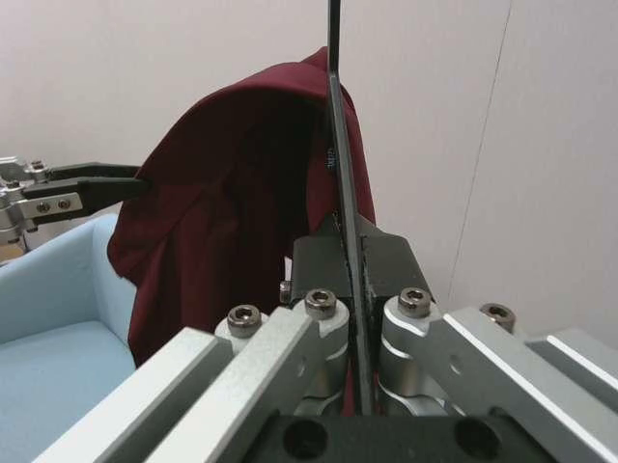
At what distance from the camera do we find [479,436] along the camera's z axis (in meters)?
0.076

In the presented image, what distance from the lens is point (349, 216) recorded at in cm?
16.0

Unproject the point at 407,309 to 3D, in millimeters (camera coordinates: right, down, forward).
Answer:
(32, 24, 118)

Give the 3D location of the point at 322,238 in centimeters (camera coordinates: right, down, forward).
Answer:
(0.7, 0.2, 16.3)

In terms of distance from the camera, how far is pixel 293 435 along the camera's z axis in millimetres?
78

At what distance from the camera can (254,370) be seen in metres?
0.086

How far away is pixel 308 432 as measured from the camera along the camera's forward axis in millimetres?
78

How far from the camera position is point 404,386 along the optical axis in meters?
0.122

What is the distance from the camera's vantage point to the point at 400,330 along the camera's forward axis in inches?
4.54

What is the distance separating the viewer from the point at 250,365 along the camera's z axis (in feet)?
0.289

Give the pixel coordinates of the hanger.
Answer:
(335, 96)
